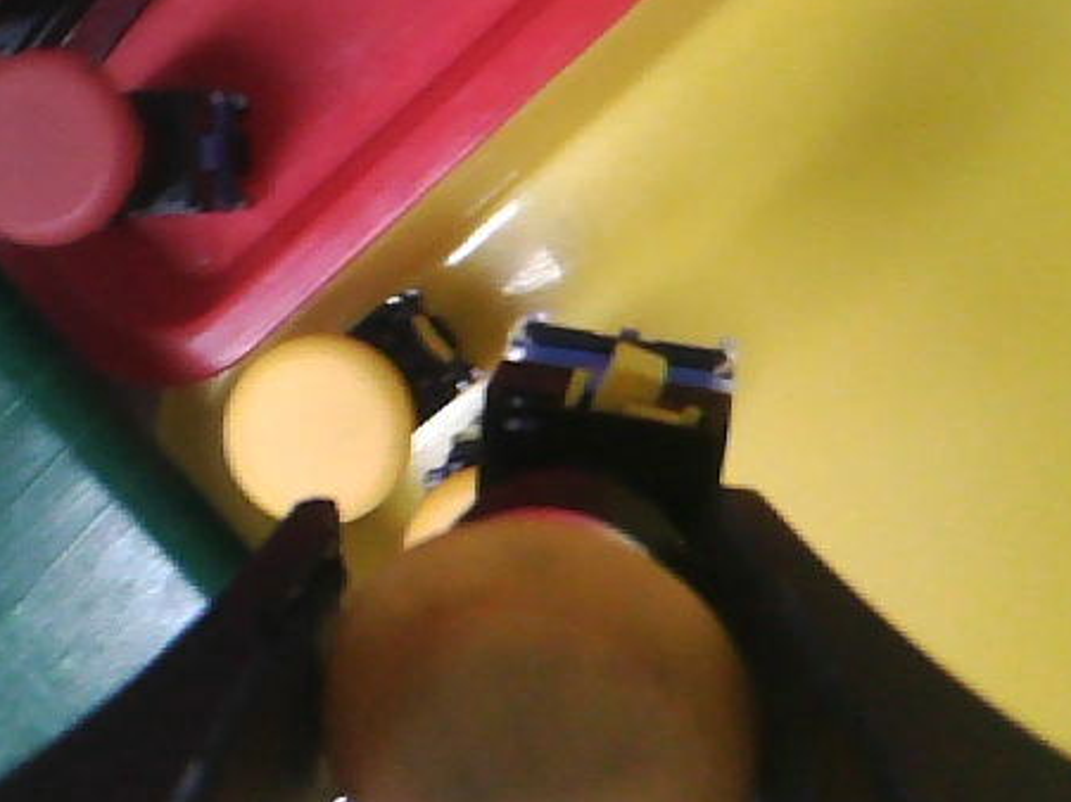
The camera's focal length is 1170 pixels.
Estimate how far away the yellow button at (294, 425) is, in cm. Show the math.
Real size ≈ 3.8 cm
Edges: (224, 423), (411, 429)
Apparent size = √((411 - 224)² + (429 - 423)²) = 187 px
Depth = focal length · real size / apparent size = 1170 · 3.8 / 187 = 23.8 cm
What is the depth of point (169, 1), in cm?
30.8
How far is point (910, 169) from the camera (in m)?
0.29
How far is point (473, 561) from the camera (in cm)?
9.3
